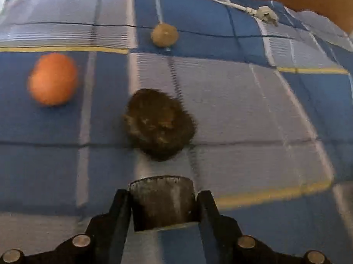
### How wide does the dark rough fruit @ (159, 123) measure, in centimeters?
5 cm

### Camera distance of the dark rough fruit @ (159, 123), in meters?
0.15 m

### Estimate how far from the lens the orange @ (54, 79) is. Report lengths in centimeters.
15 cm

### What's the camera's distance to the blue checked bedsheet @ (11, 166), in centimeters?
13 cm

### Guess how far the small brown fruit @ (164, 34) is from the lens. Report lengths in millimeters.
225 mm

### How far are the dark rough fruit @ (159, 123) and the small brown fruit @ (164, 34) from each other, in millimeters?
120 mm

